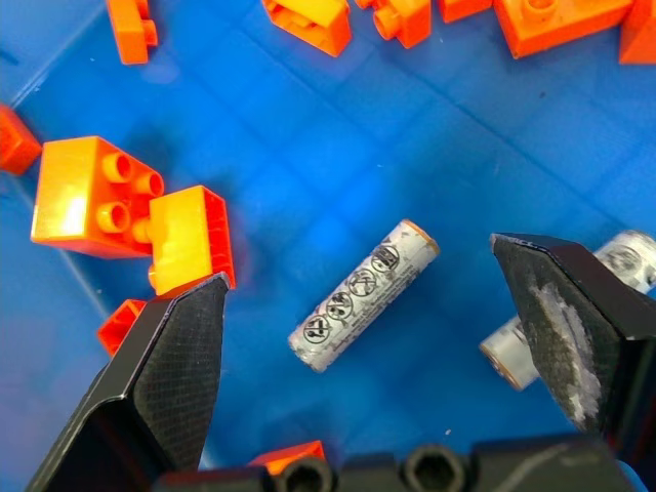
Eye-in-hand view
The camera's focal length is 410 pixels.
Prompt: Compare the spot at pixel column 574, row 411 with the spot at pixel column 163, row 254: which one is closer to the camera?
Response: spot at pixel column 574, row 411

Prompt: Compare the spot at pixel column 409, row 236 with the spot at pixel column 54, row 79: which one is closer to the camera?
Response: spot at pixel column 409, row 236

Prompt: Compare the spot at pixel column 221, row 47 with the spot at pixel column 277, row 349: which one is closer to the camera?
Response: spot at pixel column 277, row 349

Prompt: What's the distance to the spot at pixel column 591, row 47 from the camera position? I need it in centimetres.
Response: 12.9

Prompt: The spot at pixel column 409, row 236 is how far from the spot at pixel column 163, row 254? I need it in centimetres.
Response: 7.5

